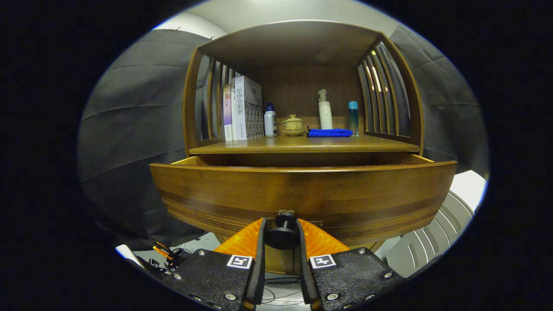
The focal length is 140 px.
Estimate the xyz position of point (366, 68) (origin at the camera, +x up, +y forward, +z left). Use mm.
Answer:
(387, 332, -312)

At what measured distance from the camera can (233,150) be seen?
27.3 cm

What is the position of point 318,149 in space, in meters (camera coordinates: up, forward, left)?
(0.023, 0.239, -0.066)

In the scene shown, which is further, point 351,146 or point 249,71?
point 249,71

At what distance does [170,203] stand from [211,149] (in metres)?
0.160

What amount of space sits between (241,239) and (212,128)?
1.287ft

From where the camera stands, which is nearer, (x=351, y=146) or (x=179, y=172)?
(x=179, y=172)

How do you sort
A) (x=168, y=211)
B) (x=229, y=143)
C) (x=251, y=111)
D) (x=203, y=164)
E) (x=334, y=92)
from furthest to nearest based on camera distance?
1. (x=334, y=92)
2. (x=251, y=111)
3. (x=229, y=143)
4. (x=203, y=164)
5. (x=168, y=211)

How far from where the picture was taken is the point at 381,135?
0.361 metres

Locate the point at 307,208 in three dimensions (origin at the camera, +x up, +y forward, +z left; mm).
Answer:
(-56, 136, -27)

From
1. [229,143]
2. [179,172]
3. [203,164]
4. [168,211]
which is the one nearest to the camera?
[179,172]

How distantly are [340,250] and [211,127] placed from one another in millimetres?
442

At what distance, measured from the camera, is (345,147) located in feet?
0.757

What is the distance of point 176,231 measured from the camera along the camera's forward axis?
2.421 feet

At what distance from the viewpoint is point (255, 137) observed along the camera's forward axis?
479mm

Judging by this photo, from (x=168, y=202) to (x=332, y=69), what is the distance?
75.1cm

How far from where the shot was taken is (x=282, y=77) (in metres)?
0.519

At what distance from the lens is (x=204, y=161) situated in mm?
320

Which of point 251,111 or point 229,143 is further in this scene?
point 251,111

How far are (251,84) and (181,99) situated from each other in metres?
0.657

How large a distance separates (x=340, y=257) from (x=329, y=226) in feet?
0.279

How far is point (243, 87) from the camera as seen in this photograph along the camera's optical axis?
0.377 m

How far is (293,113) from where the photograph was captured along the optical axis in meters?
0.555
